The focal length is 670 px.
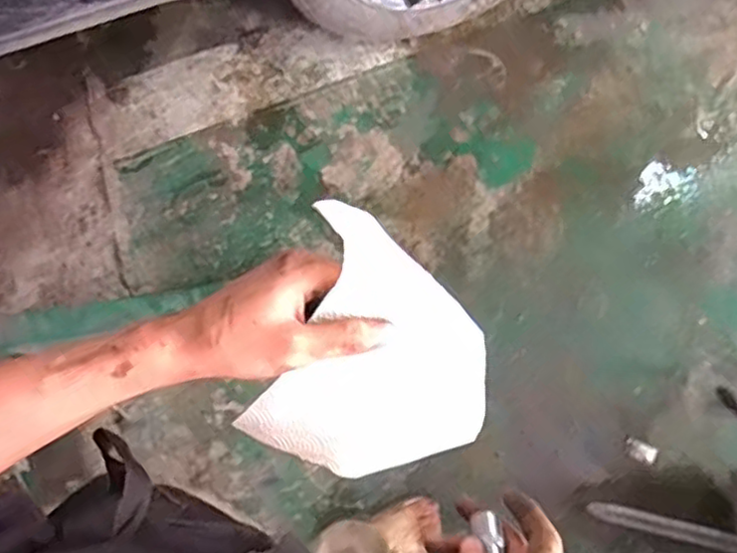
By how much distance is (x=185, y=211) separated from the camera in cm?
151.0

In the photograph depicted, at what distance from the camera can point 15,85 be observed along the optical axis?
156.9 cm

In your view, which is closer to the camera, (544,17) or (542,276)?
(542,276)

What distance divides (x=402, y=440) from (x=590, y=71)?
1388 mm

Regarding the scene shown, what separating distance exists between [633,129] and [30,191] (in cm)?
137.4

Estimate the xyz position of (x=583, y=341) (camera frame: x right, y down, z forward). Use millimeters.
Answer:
(440, 133, 1379)

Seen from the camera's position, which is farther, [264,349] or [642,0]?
[642,0]

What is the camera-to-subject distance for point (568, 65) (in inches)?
62.83

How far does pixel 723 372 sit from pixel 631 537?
0.395m

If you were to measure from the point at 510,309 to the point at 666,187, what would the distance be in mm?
459

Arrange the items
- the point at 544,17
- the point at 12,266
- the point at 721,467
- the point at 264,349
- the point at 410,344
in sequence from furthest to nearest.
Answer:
the point at 544,17 > the point at 12,266 > the point at 721,467 > the point at 410,344 > the point at 264,349

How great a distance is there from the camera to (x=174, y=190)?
151.2cm

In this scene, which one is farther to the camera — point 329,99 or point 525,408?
point 329,99

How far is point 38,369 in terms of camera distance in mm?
352

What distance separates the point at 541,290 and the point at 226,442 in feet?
2.382

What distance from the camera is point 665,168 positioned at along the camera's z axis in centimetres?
151.5

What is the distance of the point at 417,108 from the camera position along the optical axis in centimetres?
156.4

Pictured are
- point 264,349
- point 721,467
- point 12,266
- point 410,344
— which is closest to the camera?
point 264,349

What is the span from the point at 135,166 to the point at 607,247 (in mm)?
1060

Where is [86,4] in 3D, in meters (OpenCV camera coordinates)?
(-0.497, -0.478, 1.186)

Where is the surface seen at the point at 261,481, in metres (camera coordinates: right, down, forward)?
(-0.216, 0.412, 1.354)

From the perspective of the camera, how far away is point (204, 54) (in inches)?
63.50

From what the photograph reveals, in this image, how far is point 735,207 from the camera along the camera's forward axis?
1473 millimetres
